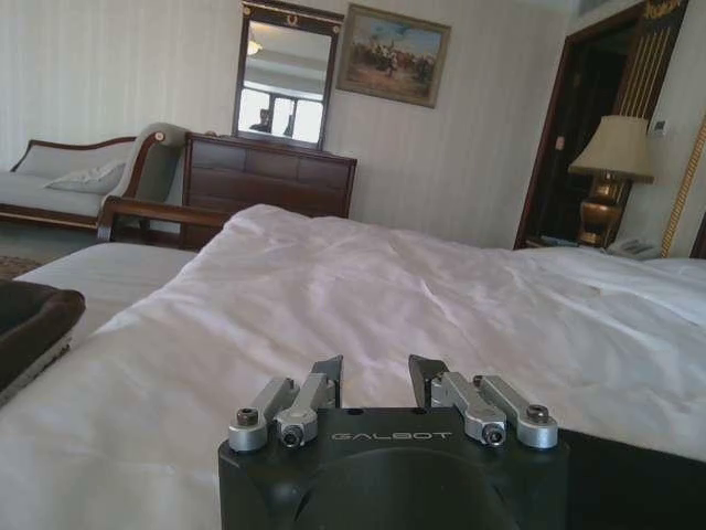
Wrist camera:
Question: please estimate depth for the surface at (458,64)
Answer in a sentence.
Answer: That's 3.38 metres.

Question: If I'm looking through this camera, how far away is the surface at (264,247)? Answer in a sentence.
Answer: It's about 0.93 metres away.

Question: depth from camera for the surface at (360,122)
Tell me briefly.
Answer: 3.40 metres from the camera.

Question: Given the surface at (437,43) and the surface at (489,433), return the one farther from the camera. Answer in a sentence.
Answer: My answer is the surface at (437,43).

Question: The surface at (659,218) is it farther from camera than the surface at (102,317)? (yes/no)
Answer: Yes.

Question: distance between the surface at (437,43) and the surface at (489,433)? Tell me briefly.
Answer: Roughly 3.71 metres.

